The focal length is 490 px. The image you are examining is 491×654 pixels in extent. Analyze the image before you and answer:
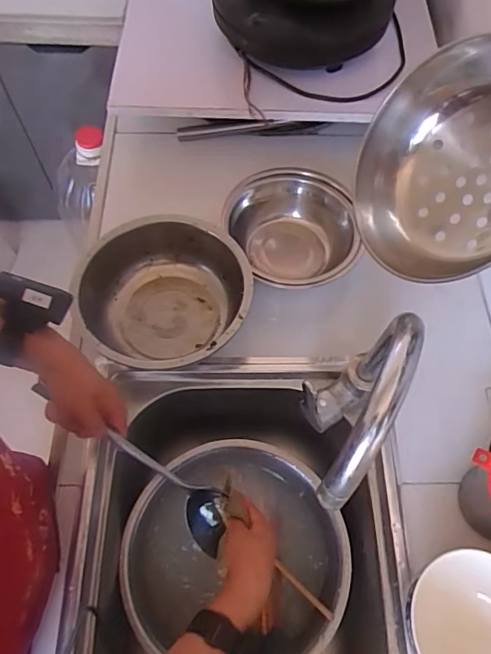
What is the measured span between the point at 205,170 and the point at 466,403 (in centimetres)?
61.0

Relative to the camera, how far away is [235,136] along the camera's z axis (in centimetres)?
85.9

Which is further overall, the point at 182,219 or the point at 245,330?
the point at 245,330

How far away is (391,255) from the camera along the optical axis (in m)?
0.511

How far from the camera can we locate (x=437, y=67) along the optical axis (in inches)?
18.14

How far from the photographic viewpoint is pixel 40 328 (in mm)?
483

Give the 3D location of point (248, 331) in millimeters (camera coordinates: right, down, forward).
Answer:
(5, 8, 767)

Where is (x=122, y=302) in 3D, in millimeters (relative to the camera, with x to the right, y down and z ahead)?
(-176, -35, 697)

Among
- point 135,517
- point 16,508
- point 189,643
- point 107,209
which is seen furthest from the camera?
point 107,209

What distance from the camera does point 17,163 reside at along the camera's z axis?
1510 mm

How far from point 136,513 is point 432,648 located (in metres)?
0.383

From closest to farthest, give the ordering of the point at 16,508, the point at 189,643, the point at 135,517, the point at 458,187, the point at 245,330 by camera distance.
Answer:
the point at 16,508
the point at 189,643
the point at 458,187
the point at 135,517
the point at 245,330

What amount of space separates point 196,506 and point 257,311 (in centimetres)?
31.1

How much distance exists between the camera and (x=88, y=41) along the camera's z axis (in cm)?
102.0

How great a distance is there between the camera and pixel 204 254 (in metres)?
0.694

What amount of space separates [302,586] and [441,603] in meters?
0.185

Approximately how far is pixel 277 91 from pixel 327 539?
26.44 inches

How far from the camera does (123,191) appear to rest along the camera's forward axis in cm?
97.9

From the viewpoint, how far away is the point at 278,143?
875mm

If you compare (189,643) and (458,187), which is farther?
(458,187)

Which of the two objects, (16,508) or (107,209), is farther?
(107,209)

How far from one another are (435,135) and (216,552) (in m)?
0.526

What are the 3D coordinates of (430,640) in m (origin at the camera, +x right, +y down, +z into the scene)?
(0.195, 0.331, 0.511)
